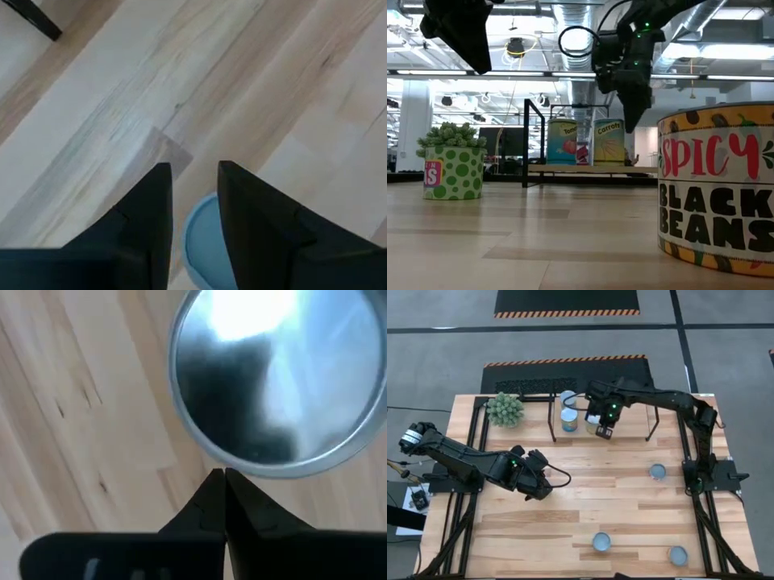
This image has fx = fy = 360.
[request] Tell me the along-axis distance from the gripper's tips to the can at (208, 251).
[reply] 7.7 cm
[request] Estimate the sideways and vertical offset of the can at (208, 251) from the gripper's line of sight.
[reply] right: 1.8 cm, then down: 9.4 cm
